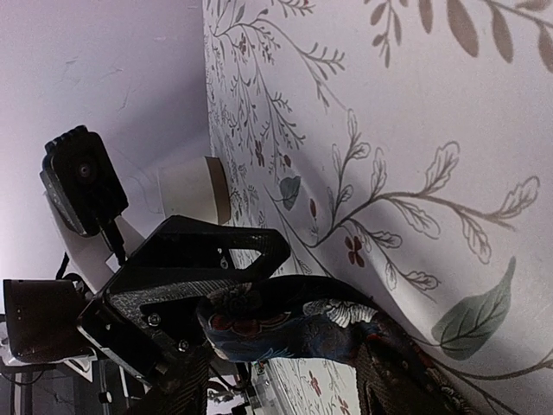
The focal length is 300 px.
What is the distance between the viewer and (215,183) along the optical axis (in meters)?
0.34

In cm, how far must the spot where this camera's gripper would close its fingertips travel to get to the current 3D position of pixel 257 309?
1.9

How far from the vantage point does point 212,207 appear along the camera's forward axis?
0.34 m

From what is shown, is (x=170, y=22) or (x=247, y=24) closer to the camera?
(x=247, y=24)

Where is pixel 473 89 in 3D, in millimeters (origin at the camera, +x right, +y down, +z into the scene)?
(37, -22, 45)

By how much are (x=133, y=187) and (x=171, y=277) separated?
0.44m

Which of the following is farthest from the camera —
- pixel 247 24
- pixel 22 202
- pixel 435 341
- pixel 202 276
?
pixel 22 202

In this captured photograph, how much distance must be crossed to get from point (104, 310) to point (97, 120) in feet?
1.25

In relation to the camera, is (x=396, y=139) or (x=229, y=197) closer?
(x=396, y=139)

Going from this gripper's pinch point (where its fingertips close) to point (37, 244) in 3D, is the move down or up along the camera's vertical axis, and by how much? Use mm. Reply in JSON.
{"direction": "down", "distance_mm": 30}

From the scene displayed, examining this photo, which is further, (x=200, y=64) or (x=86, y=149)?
(x=200, y=64)

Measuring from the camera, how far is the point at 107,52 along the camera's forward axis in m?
0.34

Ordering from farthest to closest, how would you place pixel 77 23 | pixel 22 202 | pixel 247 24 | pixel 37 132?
pixel 22 202
pixel 37 132
pixel 77 23
pixel 247 24

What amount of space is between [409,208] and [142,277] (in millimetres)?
116

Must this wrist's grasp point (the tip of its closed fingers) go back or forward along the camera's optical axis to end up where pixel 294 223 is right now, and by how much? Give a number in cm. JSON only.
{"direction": "forward", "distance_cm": 6.2}

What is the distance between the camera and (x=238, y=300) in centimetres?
9.8

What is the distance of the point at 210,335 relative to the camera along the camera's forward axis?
9.0cm

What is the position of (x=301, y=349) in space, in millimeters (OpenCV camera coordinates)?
(8, 50, 93)

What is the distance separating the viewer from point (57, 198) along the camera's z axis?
120mm

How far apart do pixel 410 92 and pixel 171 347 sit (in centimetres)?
14.9

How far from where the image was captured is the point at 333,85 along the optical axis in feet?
0.30

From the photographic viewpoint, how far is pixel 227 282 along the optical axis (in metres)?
0.11

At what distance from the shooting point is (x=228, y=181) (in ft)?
1.09

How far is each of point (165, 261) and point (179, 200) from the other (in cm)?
17.9

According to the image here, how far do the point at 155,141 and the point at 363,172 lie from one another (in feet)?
1.47

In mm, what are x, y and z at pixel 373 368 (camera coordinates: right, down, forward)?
(28, 48, 75)

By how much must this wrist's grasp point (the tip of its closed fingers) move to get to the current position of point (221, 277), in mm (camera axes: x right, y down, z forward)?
(-24, -23, 20)
